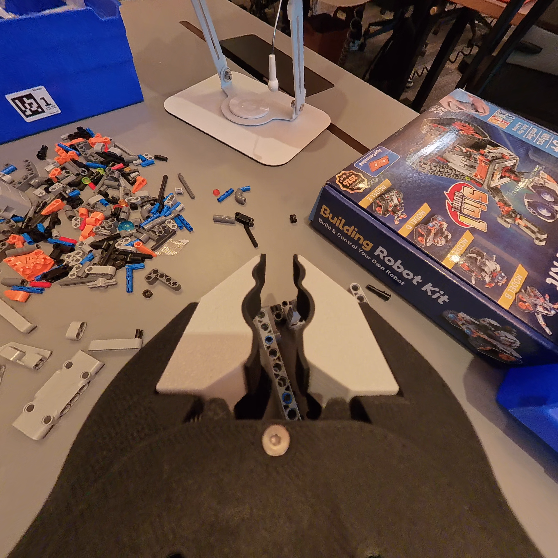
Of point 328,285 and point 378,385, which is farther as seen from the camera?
point 328,285

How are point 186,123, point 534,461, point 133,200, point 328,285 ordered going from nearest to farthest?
point 328,285 < point 534,461 < point 133,200 < point 186,123

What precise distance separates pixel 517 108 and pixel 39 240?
1.37m

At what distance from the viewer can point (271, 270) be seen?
0.24m

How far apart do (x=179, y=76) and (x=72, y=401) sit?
0.50 m

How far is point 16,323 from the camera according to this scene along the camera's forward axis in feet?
0.62

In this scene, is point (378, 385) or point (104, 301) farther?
point (104, 301)

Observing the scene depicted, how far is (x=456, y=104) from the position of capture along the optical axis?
31.8cm

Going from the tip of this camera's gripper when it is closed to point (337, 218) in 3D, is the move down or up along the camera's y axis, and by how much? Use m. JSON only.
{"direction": "up", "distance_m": 0.045}

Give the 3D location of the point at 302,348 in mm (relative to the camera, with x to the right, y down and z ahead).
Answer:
(7, 22, 76)

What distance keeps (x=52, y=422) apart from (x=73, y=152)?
11.71 inches

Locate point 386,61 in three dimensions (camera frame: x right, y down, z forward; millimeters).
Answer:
(747, -1517, 1632)

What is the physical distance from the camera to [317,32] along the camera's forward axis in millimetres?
1737

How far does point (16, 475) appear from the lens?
154mm

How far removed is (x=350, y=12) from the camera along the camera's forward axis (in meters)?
1.87

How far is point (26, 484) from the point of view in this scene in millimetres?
152

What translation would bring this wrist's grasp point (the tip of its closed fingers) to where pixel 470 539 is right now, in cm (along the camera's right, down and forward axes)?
(3.1, 5.7, -11.5)

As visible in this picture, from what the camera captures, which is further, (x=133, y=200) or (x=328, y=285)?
(x=133, y=200)

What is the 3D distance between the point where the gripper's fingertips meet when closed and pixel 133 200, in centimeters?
20.6

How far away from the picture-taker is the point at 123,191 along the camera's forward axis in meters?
0.27

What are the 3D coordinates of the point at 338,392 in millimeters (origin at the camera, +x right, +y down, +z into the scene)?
(16, 32, 65)

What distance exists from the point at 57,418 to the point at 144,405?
0.18 meters

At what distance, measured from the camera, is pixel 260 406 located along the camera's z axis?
18.4cm

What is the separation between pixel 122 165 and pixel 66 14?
0.15 meters

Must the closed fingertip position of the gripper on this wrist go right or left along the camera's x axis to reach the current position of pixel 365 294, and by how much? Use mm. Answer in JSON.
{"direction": "right", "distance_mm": 88}

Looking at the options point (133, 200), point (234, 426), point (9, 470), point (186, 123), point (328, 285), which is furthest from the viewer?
point (186, 123)
